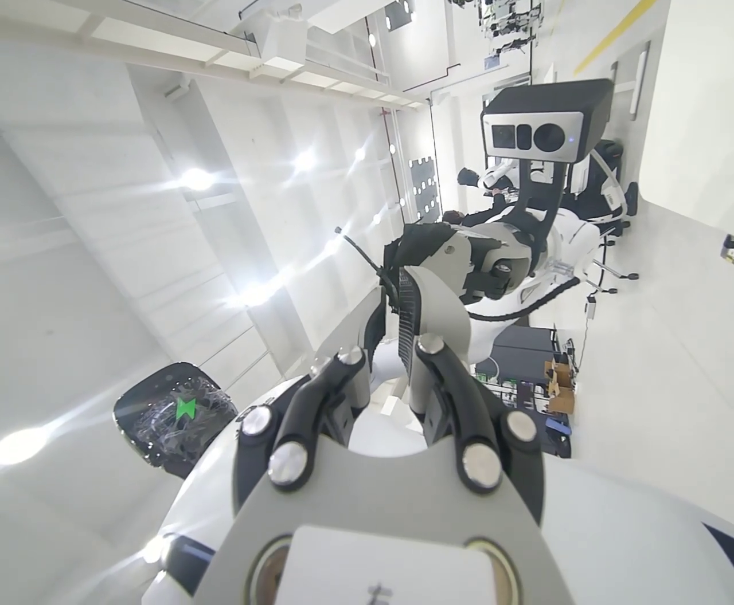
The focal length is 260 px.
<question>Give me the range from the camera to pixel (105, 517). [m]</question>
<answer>3.00 m</answer>
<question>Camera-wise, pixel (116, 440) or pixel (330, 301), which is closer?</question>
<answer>pixel (116, 440)</answer>
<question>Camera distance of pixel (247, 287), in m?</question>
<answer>4.89 m</answer>
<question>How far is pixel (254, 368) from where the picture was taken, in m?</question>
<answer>5.08 m</answer>
